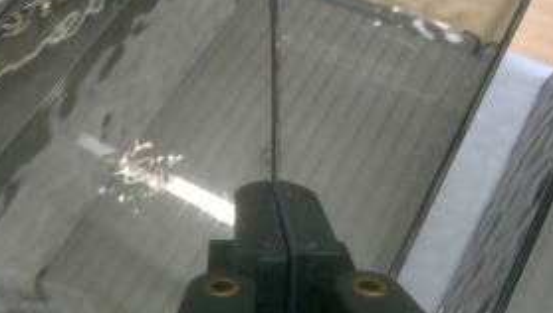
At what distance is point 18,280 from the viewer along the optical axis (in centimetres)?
20.2

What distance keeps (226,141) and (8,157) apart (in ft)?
0.376

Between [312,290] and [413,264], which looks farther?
[413,264]

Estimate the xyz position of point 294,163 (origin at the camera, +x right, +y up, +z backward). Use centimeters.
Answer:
(0.9, -0.4, -24.1)

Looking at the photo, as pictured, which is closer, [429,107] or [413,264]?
[413,264]

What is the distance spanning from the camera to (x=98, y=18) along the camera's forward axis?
247 millimetres

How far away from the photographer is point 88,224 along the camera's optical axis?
226 mm

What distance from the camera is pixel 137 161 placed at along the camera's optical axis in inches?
9.55

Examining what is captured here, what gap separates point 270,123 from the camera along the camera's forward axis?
0.251 m

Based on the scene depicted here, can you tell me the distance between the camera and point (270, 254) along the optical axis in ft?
0.253

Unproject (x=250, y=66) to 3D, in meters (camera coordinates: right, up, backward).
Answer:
(-0.017, 0.055, -0.270)

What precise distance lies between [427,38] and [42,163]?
228 mm

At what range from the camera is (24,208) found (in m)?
0.185

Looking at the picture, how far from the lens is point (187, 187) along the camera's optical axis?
235 mm

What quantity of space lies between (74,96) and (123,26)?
40mm

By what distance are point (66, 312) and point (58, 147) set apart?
3.37 inches

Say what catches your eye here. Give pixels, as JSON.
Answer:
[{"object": "knife", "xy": [276, 58]}]

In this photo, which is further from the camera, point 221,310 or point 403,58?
point 403,58
